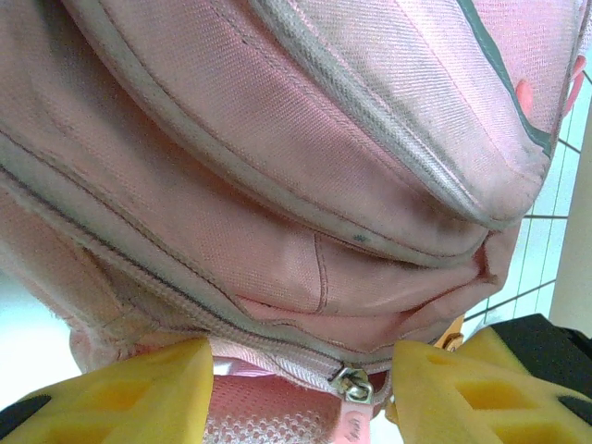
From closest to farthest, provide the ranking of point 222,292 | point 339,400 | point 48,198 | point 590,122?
point 48,198 < point 222,292 < point 339,400 < point 590,122

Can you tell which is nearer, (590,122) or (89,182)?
(89,182)

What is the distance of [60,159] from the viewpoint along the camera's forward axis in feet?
0.214

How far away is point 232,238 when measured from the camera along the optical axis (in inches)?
3.71

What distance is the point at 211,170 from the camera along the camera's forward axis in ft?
0.295

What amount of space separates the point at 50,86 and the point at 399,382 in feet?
0.318

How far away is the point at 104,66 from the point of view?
73 mm

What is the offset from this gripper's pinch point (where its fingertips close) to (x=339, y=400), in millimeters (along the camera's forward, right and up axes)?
(17, 12, -19)

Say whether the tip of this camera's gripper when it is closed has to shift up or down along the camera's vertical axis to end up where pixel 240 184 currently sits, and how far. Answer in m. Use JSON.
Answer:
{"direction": "up", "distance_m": 0.044}

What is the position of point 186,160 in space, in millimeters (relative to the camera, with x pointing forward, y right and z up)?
(86, -25, 15)

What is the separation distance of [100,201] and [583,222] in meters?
0.723

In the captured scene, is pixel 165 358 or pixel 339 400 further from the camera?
pixel 339 400

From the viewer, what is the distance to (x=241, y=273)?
94 millimetres

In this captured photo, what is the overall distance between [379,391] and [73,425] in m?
0.090

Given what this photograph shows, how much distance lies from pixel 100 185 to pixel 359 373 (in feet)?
0.284

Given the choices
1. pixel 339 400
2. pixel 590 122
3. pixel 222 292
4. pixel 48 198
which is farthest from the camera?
pixel 590 122

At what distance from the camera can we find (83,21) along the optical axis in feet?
0.216

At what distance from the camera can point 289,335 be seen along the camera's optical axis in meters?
0.097

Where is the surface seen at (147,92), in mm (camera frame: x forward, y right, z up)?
(73, -30, 27)

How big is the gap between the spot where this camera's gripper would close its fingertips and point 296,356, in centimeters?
0.5

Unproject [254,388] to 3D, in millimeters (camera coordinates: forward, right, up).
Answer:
(107, -12, -48)

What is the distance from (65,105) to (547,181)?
53.3cm

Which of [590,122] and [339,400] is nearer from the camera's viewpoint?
[339,400]

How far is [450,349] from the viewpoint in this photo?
27.5 centimetres

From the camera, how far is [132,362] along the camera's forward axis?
0.076 m

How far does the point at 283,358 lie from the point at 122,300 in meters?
0.043

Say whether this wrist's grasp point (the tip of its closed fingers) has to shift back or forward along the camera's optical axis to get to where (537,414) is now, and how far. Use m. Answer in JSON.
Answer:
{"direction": "back", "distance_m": 0.034}
